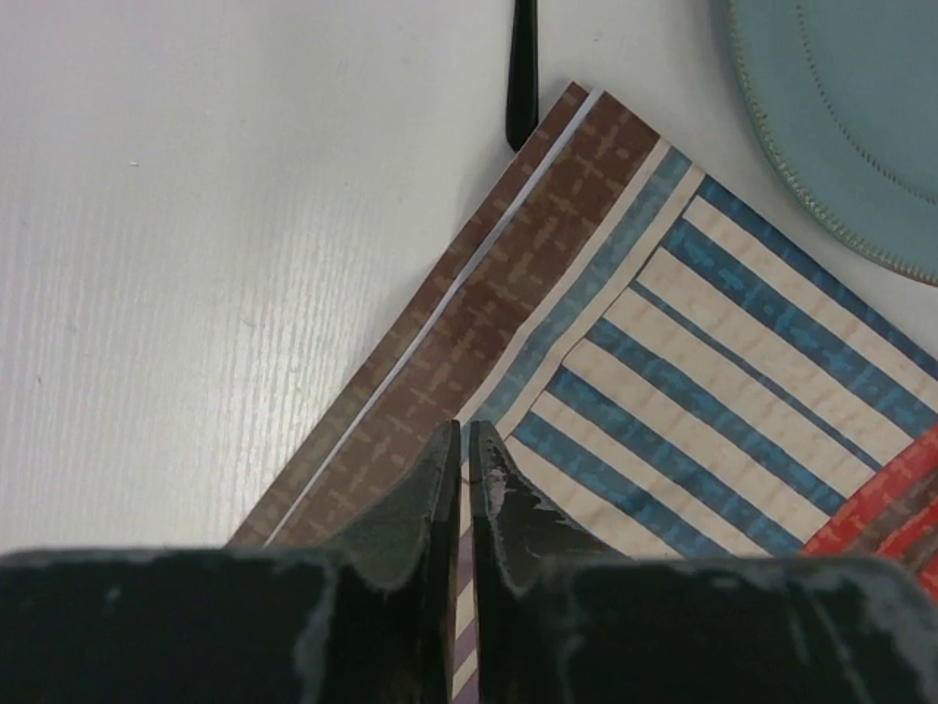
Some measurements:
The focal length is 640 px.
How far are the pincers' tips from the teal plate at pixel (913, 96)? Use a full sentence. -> The teal plate at pixel (913, 96) is located 20.3 centimeters from the end effector's fingertips.
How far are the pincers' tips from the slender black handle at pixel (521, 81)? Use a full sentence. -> The slender black handle at pixel (521, 81) is located 13.1 centimeters from the end effector's fingertips.
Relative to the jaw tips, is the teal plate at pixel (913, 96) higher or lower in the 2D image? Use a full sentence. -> The teal plate at pixel (913, 96) is higher in the 2D image.
